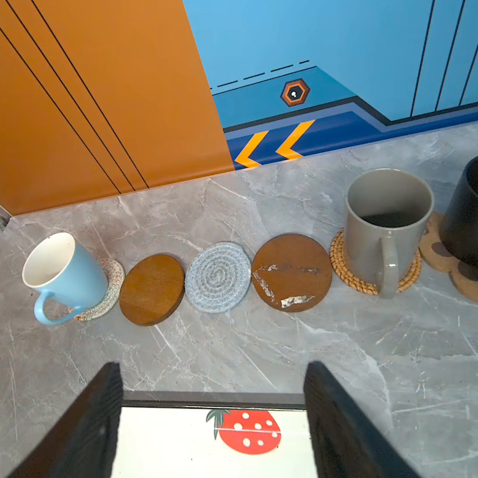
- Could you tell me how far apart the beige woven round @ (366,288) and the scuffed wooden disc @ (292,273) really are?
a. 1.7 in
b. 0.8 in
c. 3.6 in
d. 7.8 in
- c
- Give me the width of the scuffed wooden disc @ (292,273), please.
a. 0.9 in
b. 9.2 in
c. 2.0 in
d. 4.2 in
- d
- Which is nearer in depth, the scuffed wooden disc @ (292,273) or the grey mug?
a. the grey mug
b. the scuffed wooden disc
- a
